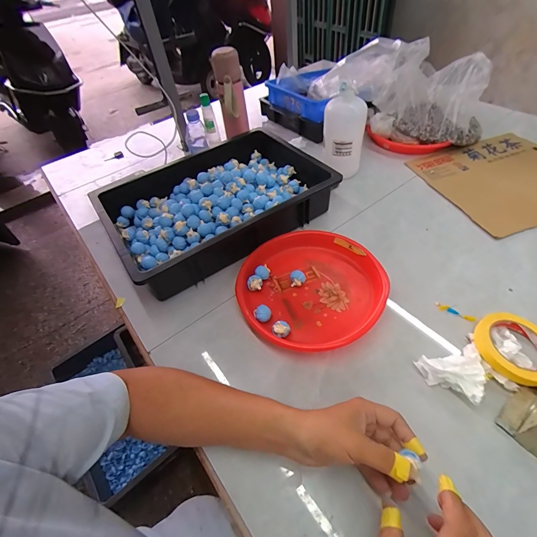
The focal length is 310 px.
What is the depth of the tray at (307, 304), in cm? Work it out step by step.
Edges: (235, 290), (389, 290)
Actual size ≈ 27.6 cm
Size in the image = 389 − 235 = 154 px
Distance = focal length × actual size / size in the image = 310 × 27.6 / 154 = 55.6 cm
